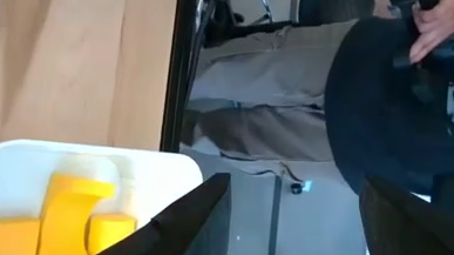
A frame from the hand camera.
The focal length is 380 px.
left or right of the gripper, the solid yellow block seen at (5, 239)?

left

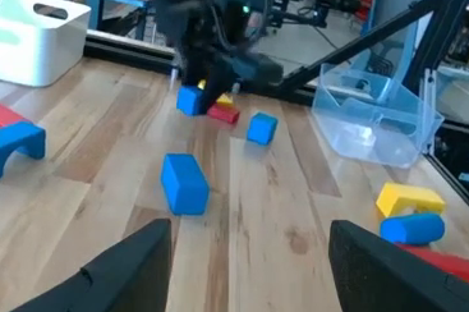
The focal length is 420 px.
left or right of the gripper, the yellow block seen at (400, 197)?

right

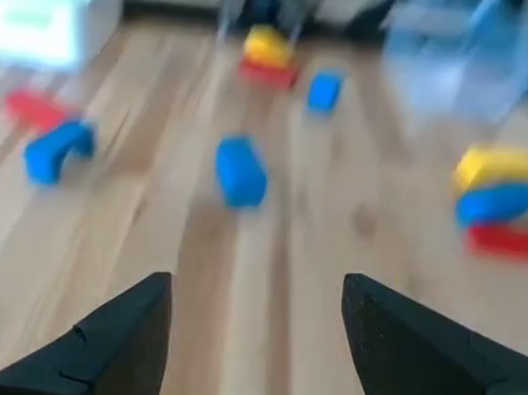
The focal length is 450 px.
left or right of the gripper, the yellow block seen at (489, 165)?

right

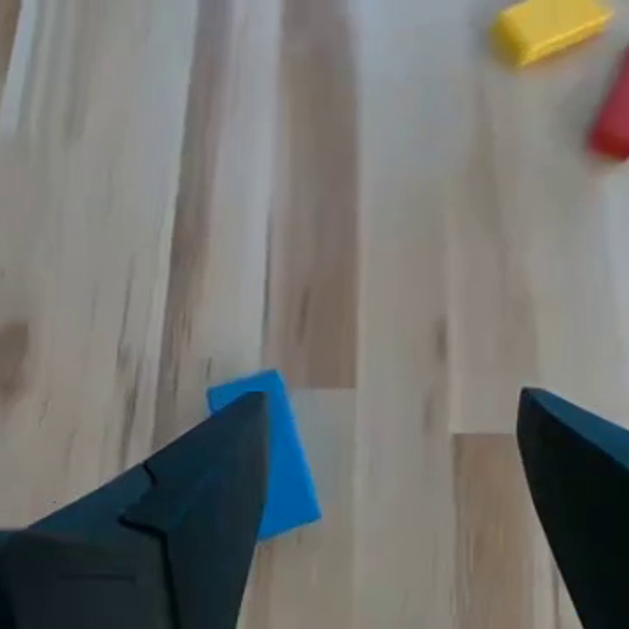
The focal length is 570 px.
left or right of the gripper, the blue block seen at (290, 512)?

left

